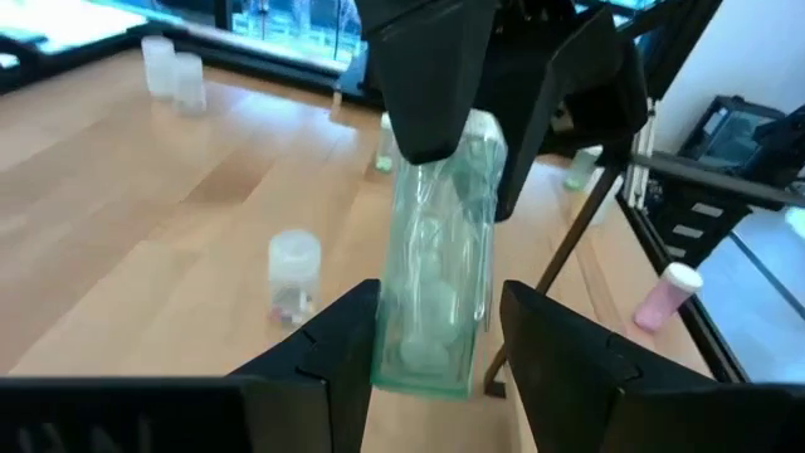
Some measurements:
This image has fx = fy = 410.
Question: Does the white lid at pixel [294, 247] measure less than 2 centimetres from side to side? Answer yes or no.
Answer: No

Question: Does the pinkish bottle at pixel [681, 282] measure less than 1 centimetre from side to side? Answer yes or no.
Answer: No

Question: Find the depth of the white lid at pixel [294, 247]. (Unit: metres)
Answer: 0.256 metres

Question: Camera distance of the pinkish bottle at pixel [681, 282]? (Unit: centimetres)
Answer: 32.3 centimetres

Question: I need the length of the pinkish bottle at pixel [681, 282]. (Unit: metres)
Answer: 0.065 metres

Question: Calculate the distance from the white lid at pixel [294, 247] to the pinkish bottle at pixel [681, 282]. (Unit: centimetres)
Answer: 29.9 centimetres

